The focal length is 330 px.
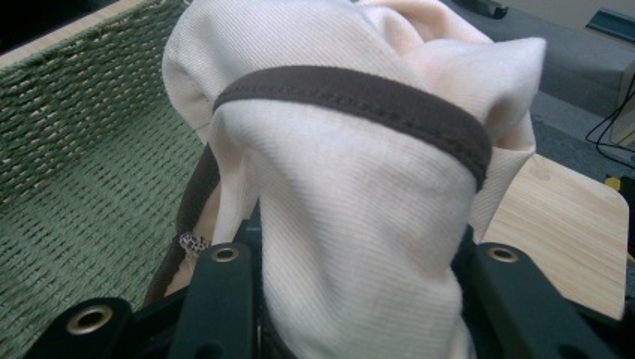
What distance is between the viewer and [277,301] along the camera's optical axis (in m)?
0.066

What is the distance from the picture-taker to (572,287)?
0.325m

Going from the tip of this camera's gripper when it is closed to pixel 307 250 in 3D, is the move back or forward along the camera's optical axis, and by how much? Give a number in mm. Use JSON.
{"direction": "back", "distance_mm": 49}

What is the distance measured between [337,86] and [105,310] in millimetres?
61

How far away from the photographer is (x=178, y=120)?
40.2 cm

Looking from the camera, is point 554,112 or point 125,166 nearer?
point 125,166

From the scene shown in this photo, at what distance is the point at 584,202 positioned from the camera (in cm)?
38.6

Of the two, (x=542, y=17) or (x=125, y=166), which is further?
(x=542, y=17)

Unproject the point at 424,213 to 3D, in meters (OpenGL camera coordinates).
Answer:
(0.020, -0.006, -0.059)

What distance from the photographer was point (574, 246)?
1.153ft

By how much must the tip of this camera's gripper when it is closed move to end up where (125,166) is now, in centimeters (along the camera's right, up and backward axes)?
(-22.1, 2.0, -24.6)

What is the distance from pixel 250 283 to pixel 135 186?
13.14 inches

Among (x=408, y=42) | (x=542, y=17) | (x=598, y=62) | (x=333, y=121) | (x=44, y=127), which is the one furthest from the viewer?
(x=598, y=62)

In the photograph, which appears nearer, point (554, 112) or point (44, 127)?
point (44, 127)

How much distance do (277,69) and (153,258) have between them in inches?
11.59

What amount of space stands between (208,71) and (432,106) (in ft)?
0.201

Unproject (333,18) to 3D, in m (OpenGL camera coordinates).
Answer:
(0.004, 0.035, -0.070)

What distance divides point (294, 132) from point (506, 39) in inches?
78.86

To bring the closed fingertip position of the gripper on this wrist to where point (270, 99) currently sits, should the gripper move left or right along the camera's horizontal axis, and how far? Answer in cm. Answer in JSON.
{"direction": "left", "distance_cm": 1.8}

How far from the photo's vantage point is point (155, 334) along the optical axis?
0.066 meters

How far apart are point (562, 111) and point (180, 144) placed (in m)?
1.592

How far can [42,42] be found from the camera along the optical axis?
46.5 cm

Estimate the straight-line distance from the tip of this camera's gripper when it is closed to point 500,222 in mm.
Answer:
319

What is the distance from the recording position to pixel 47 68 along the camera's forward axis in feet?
0.947

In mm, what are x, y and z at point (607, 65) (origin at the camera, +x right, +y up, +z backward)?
(1432, 563, -1596)

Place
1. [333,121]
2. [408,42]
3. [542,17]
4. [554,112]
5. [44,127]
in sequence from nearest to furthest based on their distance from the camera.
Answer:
[333,121] < [408,42] < [44,127] < [542,17] < [554,112]

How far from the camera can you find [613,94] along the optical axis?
1470 millimetres
